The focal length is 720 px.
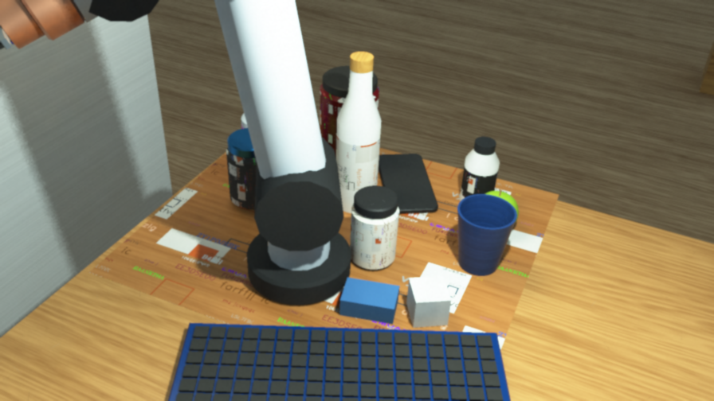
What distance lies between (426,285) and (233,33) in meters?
0.367

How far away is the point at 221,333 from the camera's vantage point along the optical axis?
813mm

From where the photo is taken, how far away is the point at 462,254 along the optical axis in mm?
927

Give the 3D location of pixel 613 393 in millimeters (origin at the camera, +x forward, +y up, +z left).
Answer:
(786, -212, -281)

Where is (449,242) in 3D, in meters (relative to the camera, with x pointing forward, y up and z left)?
(0.989, -0.058, -0.128)

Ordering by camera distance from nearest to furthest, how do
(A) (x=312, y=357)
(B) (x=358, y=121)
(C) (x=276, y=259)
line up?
(A) (x=312, y=357) < (C) (x=276, y=259) < (B) (x=358, y=121)

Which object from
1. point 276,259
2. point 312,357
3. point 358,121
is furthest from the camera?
point 358,121

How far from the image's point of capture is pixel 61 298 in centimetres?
87.3

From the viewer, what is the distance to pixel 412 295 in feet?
2.787

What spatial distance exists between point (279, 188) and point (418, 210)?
30.7cm

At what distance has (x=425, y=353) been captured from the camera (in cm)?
80.0

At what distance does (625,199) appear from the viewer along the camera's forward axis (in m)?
2.627

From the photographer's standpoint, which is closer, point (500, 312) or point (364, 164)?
point (500, 312)

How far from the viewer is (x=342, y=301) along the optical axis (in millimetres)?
854

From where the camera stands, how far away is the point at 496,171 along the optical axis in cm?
102.1

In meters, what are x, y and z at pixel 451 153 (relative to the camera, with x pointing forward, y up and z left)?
(2.838, 0.184, -0.373)

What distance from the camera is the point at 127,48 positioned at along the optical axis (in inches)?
48.61

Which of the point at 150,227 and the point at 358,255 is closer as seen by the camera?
the point at 358,255

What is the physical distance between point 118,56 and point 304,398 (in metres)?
0.742

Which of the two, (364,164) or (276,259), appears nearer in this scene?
(276,259)

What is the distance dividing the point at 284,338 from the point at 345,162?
0.926 ft

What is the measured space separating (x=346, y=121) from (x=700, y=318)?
1.673 feet

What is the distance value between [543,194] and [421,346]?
1.292 feet
